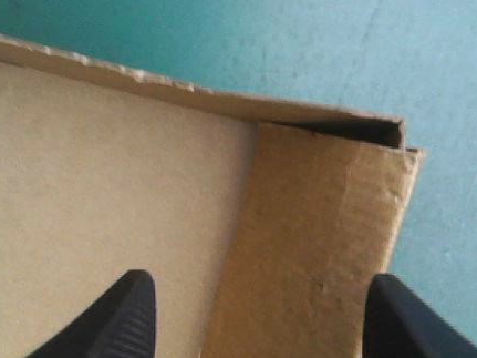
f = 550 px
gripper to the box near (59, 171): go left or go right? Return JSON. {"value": "left"}
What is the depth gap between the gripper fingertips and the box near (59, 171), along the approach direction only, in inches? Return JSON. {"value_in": 5.8}
